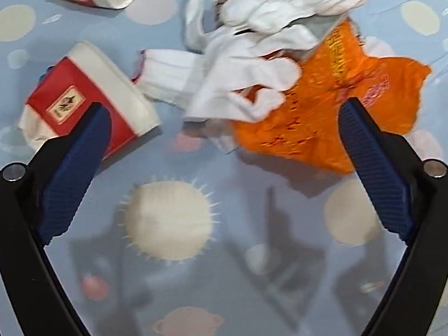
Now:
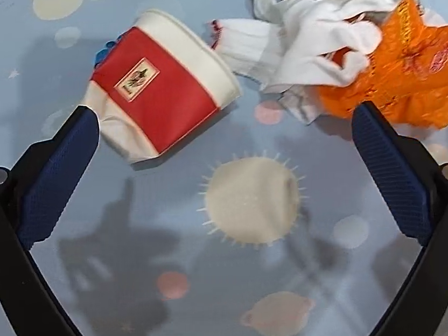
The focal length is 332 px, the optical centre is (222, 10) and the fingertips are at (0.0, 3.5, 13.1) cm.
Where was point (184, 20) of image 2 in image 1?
[111, 50]
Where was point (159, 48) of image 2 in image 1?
[85, 77]
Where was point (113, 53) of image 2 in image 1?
[48, 78]
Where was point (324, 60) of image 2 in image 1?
[237, 96]
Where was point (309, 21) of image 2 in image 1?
[222, 58]
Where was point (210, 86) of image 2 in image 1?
[127, 115]
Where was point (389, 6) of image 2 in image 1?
[308, 44]
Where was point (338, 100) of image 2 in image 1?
[254, 133]
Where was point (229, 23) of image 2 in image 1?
[155, 54]
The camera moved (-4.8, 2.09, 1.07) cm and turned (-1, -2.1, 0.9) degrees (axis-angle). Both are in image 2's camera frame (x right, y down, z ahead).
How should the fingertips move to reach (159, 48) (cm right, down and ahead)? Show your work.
Same point in image 1: (85, 77)
Lens distortion: too large to triangulate
Depth by eye ≈ 21.3 cm
Right of the camera ≈ -4.2 cm
Down from the camera ≈ 2.5 cm
From the fingertips = (right, down, depth) - fingertips = (-4.2, 2.5, 21.3) - (0.0, 3.5, 13.1) = (-4.2, -1.0, 8.2) cm
If I closed now, would that point be between the fingertips? no
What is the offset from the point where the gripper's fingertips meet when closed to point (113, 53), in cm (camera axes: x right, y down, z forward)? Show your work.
Same point in image 1: (48, 78)
Lens distortion: too large to triangulate
Depth by eye ≈ 20.8 cm
Right of the camera ≈ -7.1 cm
Down from the camera ≈ 2.8 cm
From the fingertips = (right, down, depth) - fingertips = (-7.1, 2.8, 20.8) - (0.0, 3.5, 13.1) = (-7.1, -0.7, 7.7) cm
If I closed now, would that point be between the fingertips? no
